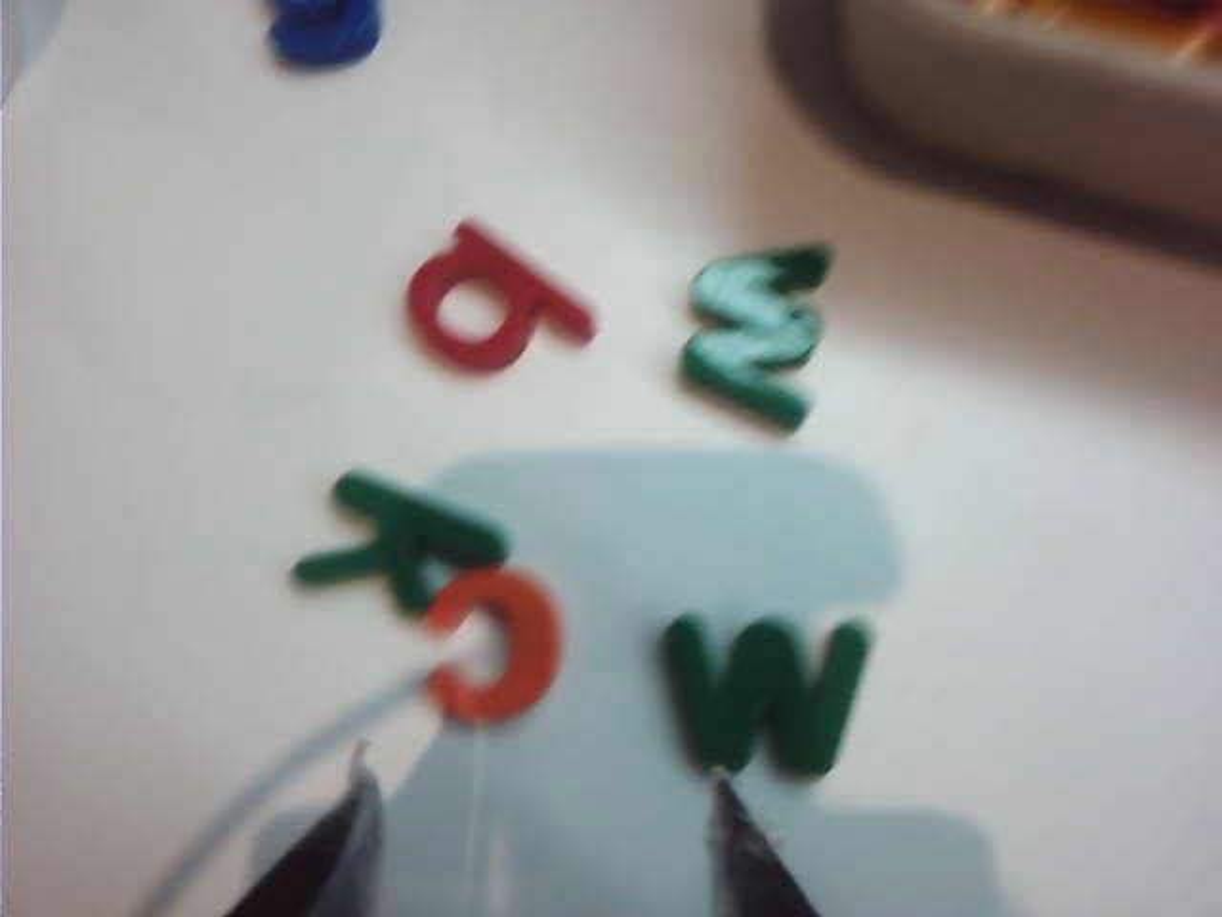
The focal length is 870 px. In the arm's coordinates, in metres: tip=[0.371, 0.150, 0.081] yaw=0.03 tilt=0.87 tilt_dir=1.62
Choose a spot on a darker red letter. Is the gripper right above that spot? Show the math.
Darker red letter: pixel (487, 300)
Going straight down, the gripper lands at: (575, 777)
Error right in the picture ≈ -0.020 m
Error up in the picture ≈ 0.083 m
Picture right, in the arm's axes = (cos(yaw), sin(yaw)) = (cos(0.03), sin(0.03)) = (1.000, 0.030)
Picture up, in the arm's axes = (-sin(yaw), cos(yaw)) = (-0.030, 1.000)
Move = error right × picture right + error up × picture up = -0.020 × (1.000, 0.030) + 0.083 × (-0.030, 1.000) = (-0.022, 0.082) m
New position = tip + move = (0.371, 0.150) + (-0.022, 0.082) = (0.349, 0.232) m
Length of the move = √((-0.022)² + 0.082²) = 0.085 m
Lined up (within 0.02 m)? 0.085 ≥ 0.02, so no
